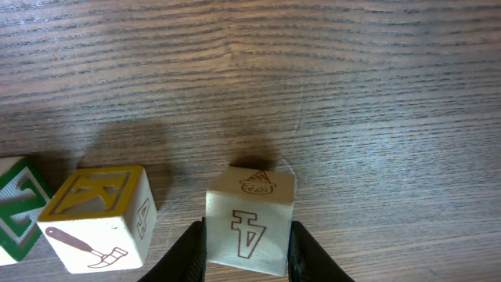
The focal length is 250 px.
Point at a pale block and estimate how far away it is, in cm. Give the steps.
Position in the image: (25, 192)
Opposite edges: (26, 157), (26, 254)
Size in the image = 254 - 157 = 97 px
True size ~ 3.7 cm
Distance = focal length * true size / size in the image = 250 * 3.7 / 97 = 9.5 cm
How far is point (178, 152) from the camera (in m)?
0.109
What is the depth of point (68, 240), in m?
0.090
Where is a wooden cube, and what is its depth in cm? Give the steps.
Position in the image: (249, 204)
Opposite edges: (241, 267), (253, 170)
Size in the image = sqrt((253 - 241)**2 + (267 - 170)**2) = 98 px
True size ~ 3.7 cm
Distance = focal length * true size / size in the image = 250 * 3.7 / 98 = 9.4 cm
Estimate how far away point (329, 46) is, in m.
0.092
